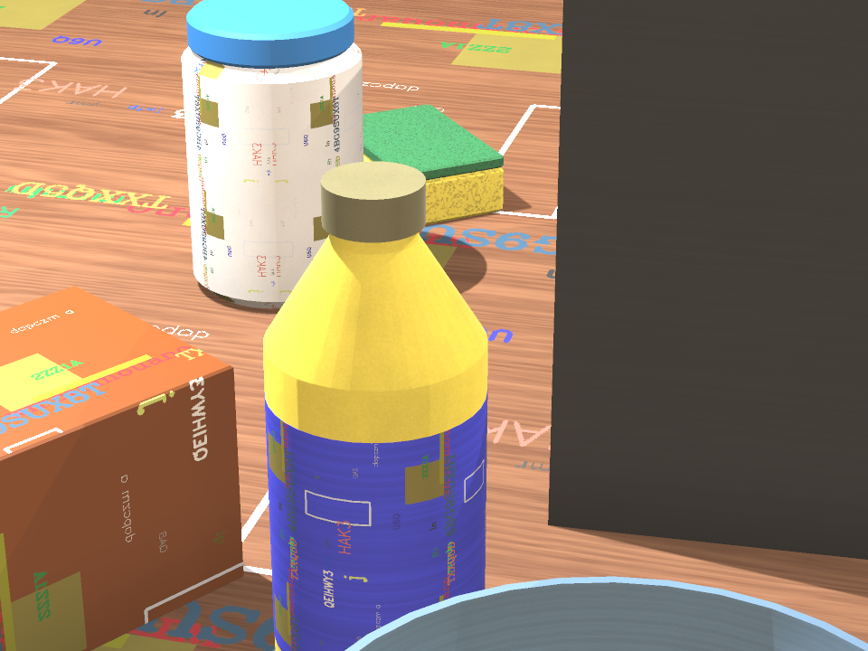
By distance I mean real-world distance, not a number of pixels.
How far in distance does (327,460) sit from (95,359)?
0.12 m

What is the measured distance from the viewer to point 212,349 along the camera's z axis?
84.6 centimetres

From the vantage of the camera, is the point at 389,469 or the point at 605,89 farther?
the point at 605,89

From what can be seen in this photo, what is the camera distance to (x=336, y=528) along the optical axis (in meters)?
0.58

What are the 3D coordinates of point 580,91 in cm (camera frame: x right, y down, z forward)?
(4.7, -7.6, 64.5)

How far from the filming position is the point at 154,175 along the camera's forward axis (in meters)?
1.03

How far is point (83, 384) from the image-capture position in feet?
2.09

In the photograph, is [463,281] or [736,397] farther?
[463,281]

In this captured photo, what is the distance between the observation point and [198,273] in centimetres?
89.2

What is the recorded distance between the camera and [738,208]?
0.65 meters

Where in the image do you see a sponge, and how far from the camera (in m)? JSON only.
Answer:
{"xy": [440, 157], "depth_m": 0.969}

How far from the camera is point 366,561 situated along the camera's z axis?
58.4 cm

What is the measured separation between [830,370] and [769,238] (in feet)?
0.17

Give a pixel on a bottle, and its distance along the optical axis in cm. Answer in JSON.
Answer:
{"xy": [372, 422], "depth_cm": 56.4}

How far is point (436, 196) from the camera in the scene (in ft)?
3.16

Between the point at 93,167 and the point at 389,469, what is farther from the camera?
the point at 93,167

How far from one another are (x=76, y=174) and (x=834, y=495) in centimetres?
48.9

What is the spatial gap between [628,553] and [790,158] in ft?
0.50

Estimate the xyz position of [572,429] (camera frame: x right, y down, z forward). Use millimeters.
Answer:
(49, 36, 698)
